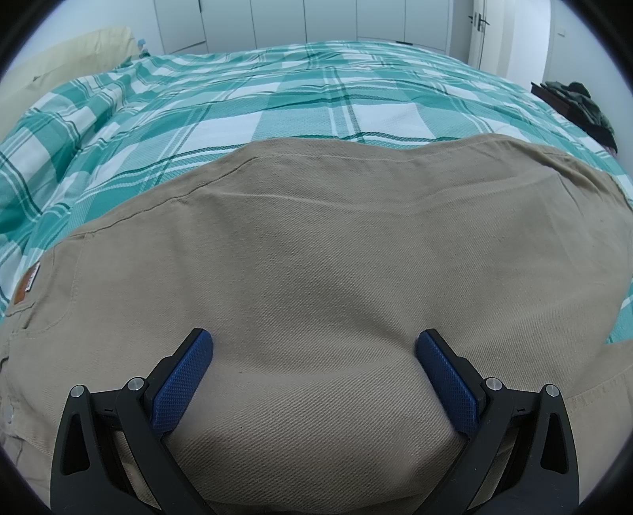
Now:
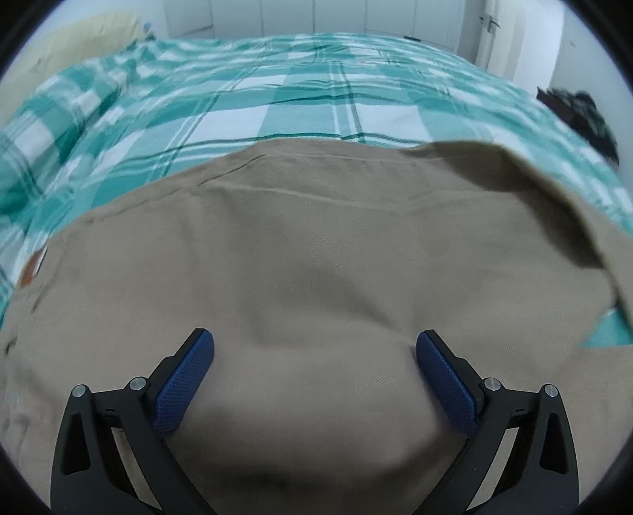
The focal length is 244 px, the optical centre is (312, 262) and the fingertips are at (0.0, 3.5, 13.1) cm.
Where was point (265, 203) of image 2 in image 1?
[259, 209]
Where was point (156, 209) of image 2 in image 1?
[147, 221]
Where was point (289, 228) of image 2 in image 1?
[285, 233]
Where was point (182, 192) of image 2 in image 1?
[173, 201]
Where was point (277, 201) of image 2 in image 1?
[272, 207]
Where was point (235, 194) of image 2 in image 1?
[227, 201]
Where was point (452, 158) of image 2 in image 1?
[456, 153]
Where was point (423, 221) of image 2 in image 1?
[428, 222]
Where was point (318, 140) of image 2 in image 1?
[315, 140]
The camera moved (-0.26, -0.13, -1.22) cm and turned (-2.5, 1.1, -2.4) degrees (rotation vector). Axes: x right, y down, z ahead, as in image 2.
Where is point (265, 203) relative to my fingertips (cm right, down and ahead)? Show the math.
Match in image 1: (259, 209)
Lens distortion: small
Without the rotation = (259, 209) rotated by (2.5, -1.1, 2.4) degrees = (256, 195)
Parallax in x = 256 - 265 = -9 px, too small to triangulate
Depth ≈ 14.7 cm
Right of the camera ≈ -2.9 cm
Down from the camera ≈ -3.7 cm
From the fingertips = (right, down, depth) - fingertips = (-2.9, -3.7, 14.7) - (0.0, 3.5, 13.1) = (-2.9, -7.2, 1.6) cm
Would closing now pinch that exact spot? no
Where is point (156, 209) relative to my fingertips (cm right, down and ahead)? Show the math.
Match in image 1: (147, 221)
Lens distortion: too large to triangulate
Depth ≈ 15.4 cm
Right of the camera ≈ -11.7 cm
Down from the camera ≈ -4.0 cm
From the fingertips = (right, down, depth) - fingertips = (-11.7, -4.0, 15.4) - (0.0, 3.5, 13.1) = (-11.7, -7.5, 2.3) cm
Would closing now pinch that exact spot? no
